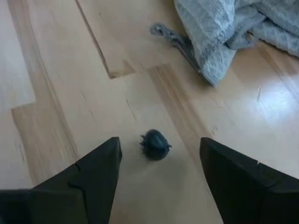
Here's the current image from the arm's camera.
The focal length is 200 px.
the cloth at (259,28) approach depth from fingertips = 3 in.
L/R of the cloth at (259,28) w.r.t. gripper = Right.
